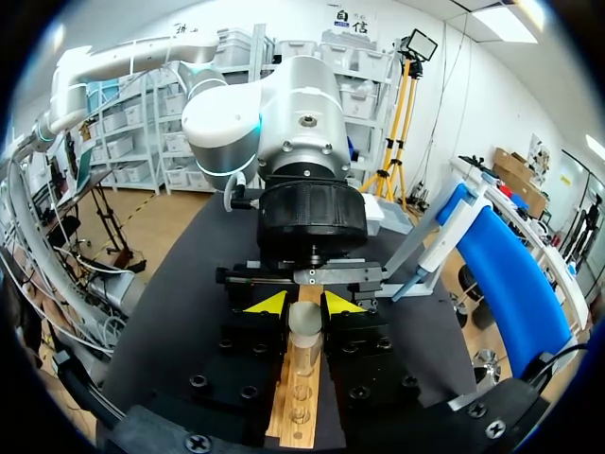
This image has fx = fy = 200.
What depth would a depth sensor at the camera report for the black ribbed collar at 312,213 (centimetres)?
Approximately 10 cm.
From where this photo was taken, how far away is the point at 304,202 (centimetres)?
Approximately 10 cm.
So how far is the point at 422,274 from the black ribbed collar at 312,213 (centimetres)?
Approximately 22 cm.
